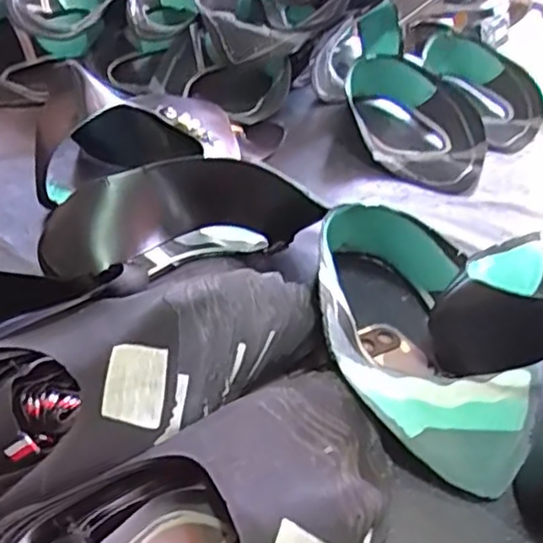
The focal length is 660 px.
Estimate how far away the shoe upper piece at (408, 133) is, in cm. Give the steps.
Opposite edges: (346, 78), (482, 172)
True size: about 19.7 cm
Size in pixels = sqrt((482 - 346)^2 + (172 - 78)^2) = 165 px
Distance = focal length * true size / size in pixels = 660 * 19.7 / 165 = 78.8 cm
